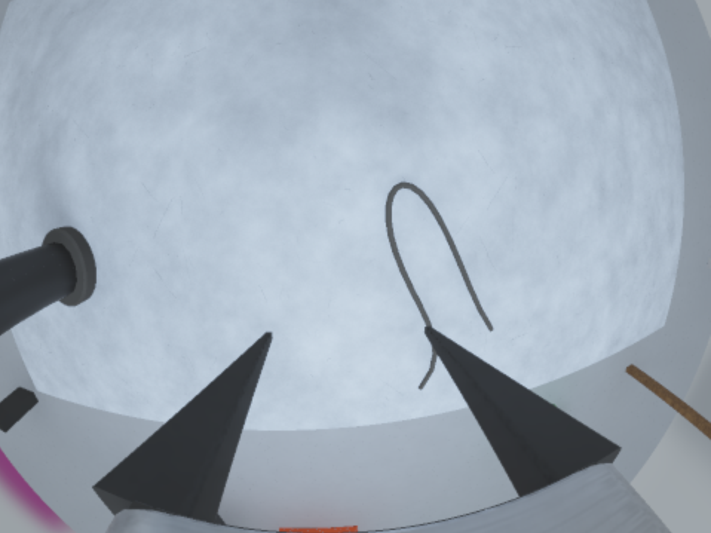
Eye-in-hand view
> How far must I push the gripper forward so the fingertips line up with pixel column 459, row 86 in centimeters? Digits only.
10.0
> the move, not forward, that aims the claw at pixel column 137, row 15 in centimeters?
21.4 to the left / 28.3 up
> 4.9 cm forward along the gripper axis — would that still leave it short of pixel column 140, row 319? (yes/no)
yes
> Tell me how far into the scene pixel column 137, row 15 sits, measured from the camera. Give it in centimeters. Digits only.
19.0
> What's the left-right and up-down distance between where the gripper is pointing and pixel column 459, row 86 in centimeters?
10.7 to the right / 17.8 up
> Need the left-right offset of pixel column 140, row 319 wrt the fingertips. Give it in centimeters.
21.1 to the left
